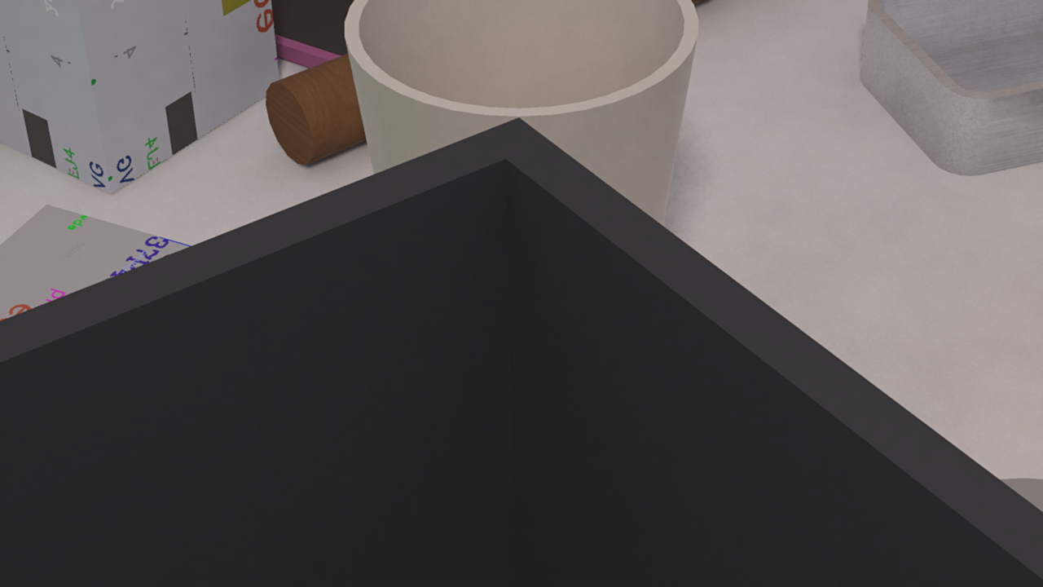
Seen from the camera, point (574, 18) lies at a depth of 44.3 centimetres.
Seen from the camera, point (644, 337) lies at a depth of 22.9 centimetres.
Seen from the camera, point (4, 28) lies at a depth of 52.4 centimetres.
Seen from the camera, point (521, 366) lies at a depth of 26.0 centimetres.
